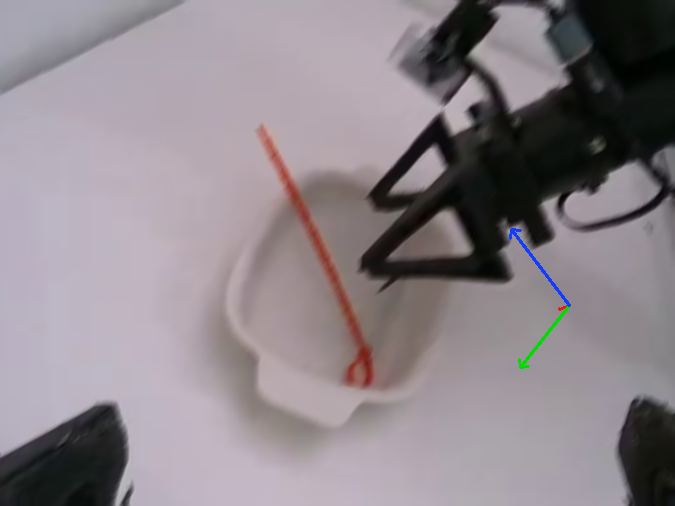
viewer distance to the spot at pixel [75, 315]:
32.6 cm.
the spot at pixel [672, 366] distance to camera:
45.6 cm.
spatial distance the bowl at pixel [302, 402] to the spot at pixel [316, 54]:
48.5 cm.
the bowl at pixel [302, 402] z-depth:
28.7 cm.
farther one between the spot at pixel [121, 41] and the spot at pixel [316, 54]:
The spot at pixel [316, 54].
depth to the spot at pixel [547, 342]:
42.8 cm.
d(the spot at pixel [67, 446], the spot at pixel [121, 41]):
54.9 cm.
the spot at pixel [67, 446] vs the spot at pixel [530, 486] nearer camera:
The spot at pixel [67, 446].
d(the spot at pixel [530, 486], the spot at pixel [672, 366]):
22.6 cm.
